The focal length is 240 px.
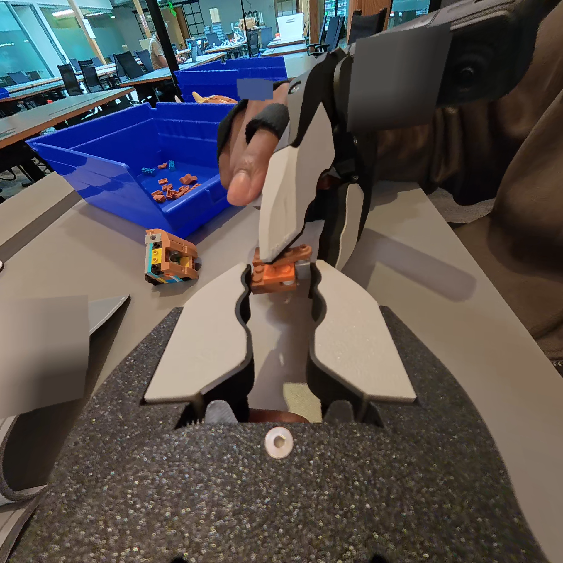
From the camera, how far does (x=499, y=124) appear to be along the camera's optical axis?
26.0 cm

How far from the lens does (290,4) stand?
4970 mm

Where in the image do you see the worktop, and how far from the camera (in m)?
(426, 304), 0.201 m

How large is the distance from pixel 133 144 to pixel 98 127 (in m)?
0.056

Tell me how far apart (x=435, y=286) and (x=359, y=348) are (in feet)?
0.591

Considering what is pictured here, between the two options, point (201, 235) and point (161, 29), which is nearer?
point (201, 235)

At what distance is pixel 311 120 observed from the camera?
122 mm

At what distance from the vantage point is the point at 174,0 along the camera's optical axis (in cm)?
493.9

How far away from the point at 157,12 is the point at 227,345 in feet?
5.521

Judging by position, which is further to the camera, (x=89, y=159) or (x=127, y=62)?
(x=127, y=62)

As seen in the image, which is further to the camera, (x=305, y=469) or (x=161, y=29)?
(x=161, y=29)

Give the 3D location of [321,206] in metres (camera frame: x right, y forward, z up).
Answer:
(0.031, 0.184, 0.058)

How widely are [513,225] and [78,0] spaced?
848.1 centimetres

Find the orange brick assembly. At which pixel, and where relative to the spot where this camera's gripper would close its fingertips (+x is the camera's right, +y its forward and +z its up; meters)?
(274,275), offset (-0.003, -0.025, -0.006)

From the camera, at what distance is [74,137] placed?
1.262ft

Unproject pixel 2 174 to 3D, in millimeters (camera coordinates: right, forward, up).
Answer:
(-3385, 2863, 1292)

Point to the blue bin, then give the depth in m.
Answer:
[100,170], 0.268 m

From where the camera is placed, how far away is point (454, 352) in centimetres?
17.2

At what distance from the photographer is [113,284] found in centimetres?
26.6

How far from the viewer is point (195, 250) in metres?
0.268
